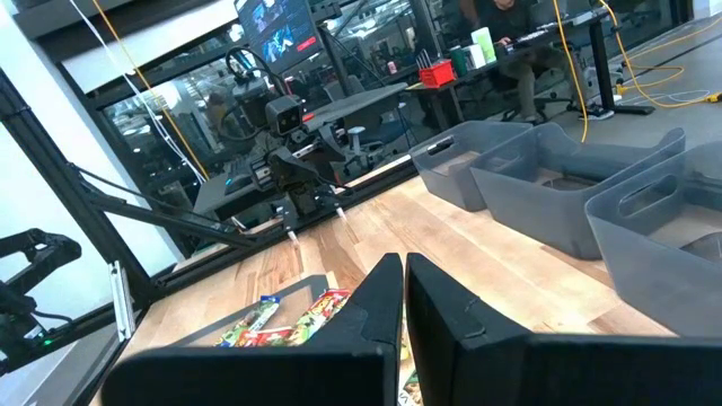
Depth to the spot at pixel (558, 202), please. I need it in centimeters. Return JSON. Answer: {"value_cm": 34.2}
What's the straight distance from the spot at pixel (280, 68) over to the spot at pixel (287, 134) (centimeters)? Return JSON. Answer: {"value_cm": 90.0}
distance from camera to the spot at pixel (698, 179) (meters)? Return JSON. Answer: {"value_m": 0.338}
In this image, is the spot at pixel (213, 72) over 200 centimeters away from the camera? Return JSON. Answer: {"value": true}
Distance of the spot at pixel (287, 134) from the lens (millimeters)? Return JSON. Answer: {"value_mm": 604}
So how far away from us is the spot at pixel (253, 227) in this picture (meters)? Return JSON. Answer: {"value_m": 0.903}
